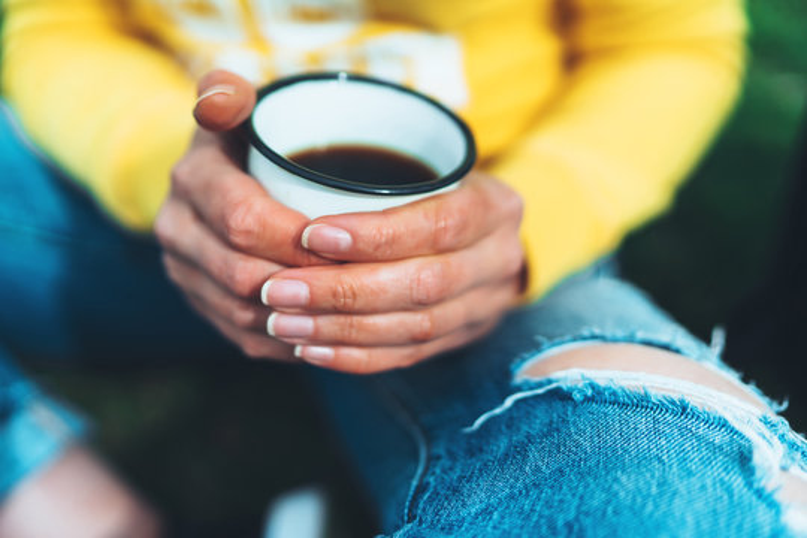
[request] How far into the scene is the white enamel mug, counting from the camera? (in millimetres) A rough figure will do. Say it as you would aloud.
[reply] three hundred sixty-one millimetres
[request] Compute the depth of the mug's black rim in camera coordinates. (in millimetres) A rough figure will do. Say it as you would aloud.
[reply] three hundred six millimetres
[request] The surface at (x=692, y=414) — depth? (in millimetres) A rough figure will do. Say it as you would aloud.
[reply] three hundred twenty-seven millimetres
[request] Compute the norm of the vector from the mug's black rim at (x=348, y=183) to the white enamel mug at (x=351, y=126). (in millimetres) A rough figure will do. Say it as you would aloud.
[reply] sixty-one millimetres
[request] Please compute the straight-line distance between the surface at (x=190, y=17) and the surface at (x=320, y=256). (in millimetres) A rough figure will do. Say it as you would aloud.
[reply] one hundred eighty-eight millimetres
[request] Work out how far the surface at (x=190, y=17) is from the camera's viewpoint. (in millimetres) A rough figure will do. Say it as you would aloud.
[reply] four hundred fifty-five millimetres
